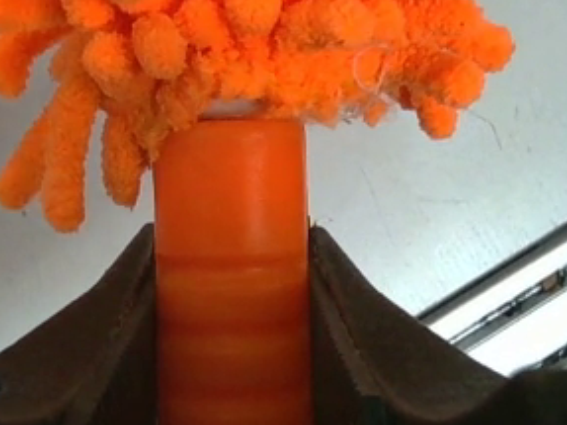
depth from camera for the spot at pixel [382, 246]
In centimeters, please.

About 34 centimeters.

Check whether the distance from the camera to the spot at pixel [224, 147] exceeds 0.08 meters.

Yes.

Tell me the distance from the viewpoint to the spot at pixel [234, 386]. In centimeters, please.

About 12 centimeters.

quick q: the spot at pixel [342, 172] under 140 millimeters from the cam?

No.

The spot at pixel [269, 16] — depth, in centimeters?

About 11 centimeters.

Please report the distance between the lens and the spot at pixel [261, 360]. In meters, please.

About 0.12 meters.

